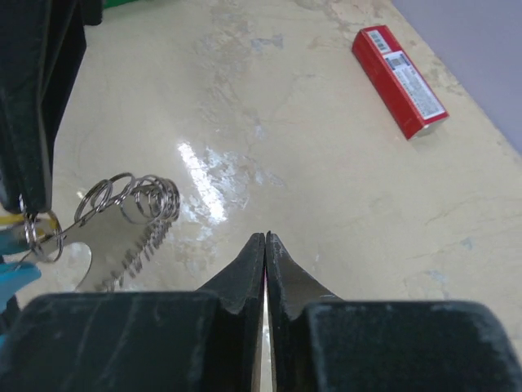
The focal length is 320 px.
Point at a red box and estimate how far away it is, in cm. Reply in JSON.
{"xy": [416, 108], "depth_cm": 45.4}
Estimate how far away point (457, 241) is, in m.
0.436
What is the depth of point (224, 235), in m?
0.401
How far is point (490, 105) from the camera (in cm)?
51.0
